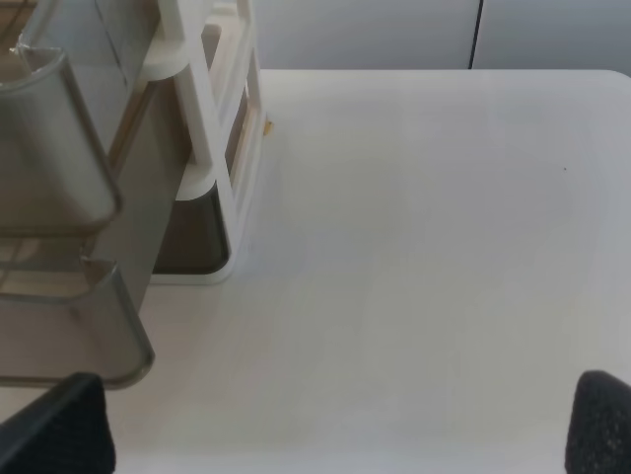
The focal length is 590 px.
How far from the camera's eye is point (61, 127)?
20.9 cm

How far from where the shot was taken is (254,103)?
21.62 inches

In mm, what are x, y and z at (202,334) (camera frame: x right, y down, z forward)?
(-82, 69, 440)

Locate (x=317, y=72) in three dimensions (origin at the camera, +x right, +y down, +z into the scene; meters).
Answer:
(0.005, -0.188, 0.665)

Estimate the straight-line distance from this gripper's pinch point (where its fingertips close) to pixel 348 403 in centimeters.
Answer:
28.9

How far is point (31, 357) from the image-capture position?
29.3 centimetres

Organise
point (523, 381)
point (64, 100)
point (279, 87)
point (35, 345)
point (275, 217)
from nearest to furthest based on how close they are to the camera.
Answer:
1. point (64, 100)
2. point (35, 345)
3. point (523, 381)
4. point (275, 217)
5. point (279, 87)

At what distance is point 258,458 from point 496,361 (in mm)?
173

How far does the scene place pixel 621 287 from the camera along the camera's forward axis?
0.449 meters

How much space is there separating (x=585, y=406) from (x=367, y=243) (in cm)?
38.3

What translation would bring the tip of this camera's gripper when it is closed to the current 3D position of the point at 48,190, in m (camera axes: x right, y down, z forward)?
(-0.103, -0.050, 0.103)

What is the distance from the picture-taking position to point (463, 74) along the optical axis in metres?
0.648

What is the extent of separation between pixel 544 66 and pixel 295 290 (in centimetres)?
45.7

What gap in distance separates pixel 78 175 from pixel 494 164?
41.6 cm

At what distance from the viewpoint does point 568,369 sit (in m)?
0.405

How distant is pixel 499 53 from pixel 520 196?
0.263 metres

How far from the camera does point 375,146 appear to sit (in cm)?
57.6

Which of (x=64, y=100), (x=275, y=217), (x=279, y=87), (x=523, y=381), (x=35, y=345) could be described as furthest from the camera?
(x=279, y=87)

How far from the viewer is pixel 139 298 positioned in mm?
313

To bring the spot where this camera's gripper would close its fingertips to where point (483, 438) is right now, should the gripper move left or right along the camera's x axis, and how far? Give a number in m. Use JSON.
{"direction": "right", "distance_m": 0.102}

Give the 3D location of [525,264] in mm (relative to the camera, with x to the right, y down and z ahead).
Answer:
(166, 18, 469)

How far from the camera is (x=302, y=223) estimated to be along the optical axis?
0.511 m

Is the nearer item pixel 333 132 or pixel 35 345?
pixel 35 345

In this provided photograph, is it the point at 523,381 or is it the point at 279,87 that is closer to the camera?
the point at 523,381

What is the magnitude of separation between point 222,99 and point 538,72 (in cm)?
39.0

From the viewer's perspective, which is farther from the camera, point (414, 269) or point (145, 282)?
point (414, 269)

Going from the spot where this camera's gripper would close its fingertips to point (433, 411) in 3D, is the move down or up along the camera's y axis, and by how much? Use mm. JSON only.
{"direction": "down", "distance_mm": 80}
